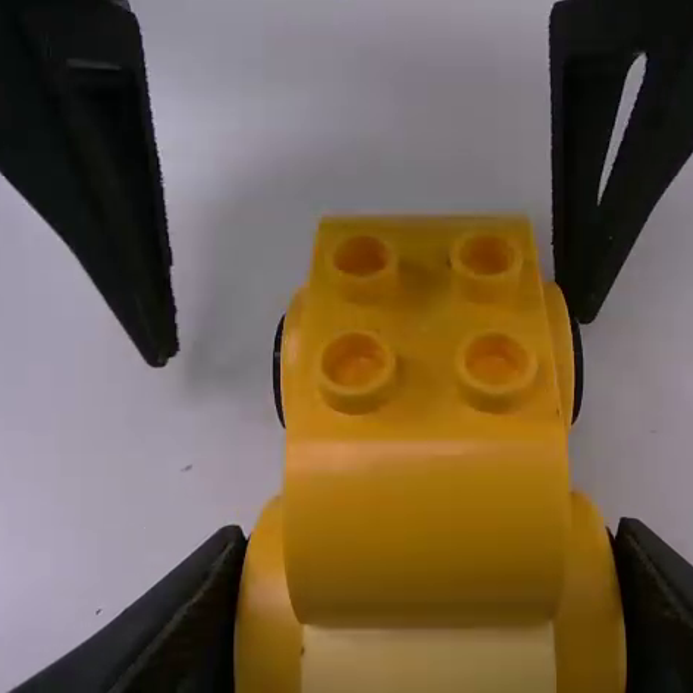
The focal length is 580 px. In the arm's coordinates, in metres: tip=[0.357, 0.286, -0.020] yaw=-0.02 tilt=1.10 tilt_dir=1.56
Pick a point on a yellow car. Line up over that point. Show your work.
Yellow car: pixel (423, 502)
Going straight down, the gripper lands at: (433, 558)
Gap right in the picture ~ 0.000 m
Gap up in the picture ~ -0.003 m
Picture right, in the arm's axes = (cos(yaw), sin(yaw)) = (cos(-0.02), sin(-0.02)) = (1.000, -0.020)
Picture up, in the arm's axes = (-sin(yaw), cos(yaw)) = (0.020, 1.000)
Move = gap right * picture right + gap up * picture up = 0.000 * (1.000, -0.020) + (-0.003) * (0.020, 1.000) = (0.000, -0.003) m
Target = tip + move = (0.357, 0.286) + (0.000, -0.003) = (0.357, 0.283) m
Length of the move = sqrt(0.000**2 + (-0.003)**2) = 0.003 m
Lined up before moving (within 0.02 m)? 0.003 < 0.02, so yes
